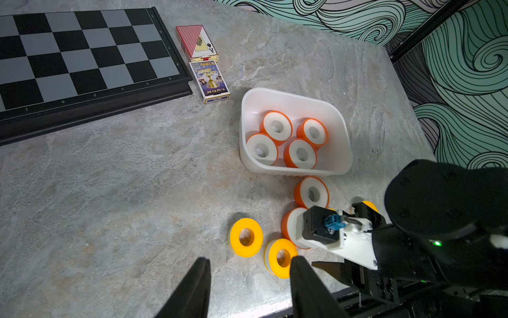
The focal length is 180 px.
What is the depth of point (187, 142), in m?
0.345
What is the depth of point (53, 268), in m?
0.236
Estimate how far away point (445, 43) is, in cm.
61.8
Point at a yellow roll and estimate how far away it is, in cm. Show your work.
Pixel: (246, 251)
Endpoints: (228, 237), (262, 237)
Size in pixels = 262 − 228 = 34 px
Real size ≈ 6.0 cm
Depth = focal length × real size ÷ size in pixels = 180 × 6.0 ÷ 34 = 31.8 cm
